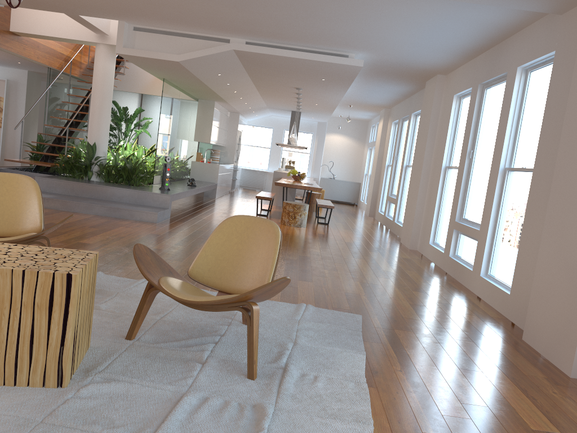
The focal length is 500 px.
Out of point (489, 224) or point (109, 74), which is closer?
point (489, 224)

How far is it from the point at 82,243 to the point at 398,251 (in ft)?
14.5

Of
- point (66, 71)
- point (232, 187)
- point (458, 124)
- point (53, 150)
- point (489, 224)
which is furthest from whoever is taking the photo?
point (232, 187)

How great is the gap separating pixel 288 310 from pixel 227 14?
148 inches

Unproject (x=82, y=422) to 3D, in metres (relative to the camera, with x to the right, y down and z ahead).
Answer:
(-0.80, 0.80, 1.95)

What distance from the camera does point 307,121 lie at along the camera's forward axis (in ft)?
54.9

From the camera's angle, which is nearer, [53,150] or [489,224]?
[489,224]

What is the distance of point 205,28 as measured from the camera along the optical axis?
6.65 meters

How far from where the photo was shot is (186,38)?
22.9ft

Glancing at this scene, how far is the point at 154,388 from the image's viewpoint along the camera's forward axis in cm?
228

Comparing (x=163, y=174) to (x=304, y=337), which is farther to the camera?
(x=163, y=174)

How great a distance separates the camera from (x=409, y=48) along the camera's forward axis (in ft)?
20.5

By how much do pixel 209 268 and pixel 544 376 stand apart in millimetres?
2190

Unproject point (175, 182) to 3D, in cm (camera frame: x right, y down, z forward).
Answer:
(-234, -70, 1033)

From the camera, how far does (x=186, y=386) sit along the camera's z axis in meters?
2.34

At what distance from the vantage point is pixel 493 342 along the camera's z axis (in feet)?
12.1

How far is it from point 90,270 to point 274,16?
4.16m

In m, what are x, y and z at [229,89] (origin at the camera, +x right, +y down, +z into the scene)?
(-1.18, -2.52, 9.91)

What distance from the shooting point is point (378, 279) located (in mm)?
5330

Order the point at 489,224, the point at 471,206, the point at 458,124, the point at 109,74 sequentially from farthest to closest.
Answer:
the point at 109,74 > the point at 458,124 > the point at 471,206 > the point at 489,224

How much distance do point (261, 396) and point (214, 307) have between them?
53 cm

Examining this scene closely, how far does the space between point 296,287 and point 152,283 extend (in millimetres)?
2070

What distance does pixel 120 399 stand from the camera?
2.16m
